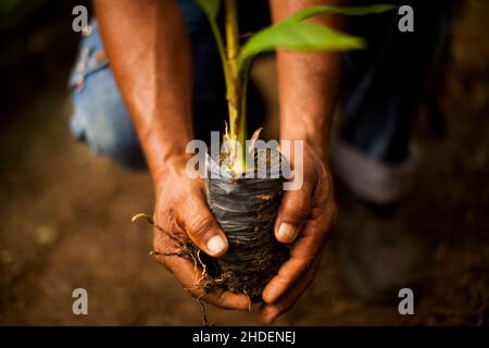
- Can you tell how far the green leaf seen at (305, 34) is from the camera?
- The green leaf seen at (305, 34) sits about 69.2 cm away.
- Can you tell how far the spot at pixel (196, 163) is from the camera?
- The spot at pixel (196, 163) sits about 96.8 cm away.
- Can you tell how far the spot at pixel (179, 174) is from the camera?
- The spot at pixel (179, 174) sits about 93.5 cm away.
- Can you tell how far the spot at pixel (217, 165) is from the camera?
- The spot at pixel (217, 165) sits about 86.2 cm away.
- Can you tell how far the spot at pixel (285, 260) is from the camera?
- The spot at pixel (285, 260) sits about 95.2 cm away.
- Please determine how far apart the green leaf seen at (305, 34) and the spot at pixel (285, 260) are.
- Close to 36.7 cm.
